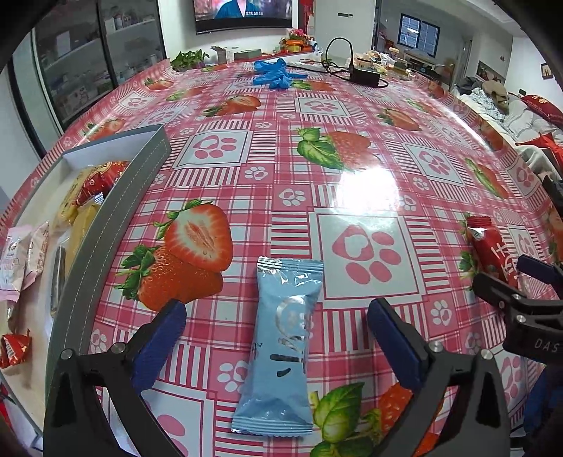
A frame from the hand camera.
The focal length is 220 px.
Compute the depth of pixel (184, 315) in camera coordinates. Maybe 10.4 cm.
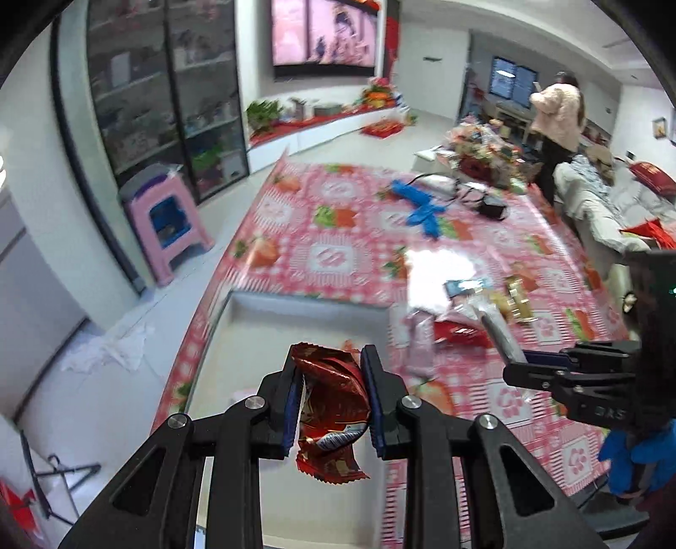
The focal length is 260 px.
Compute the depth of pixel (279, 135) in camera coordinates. Maybe 171.9 cm.
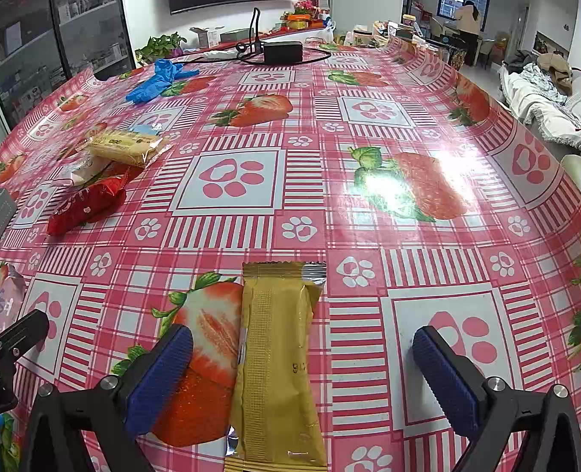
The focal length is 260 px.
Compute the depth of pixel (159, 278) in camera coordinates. Maybe 12.9 cm.
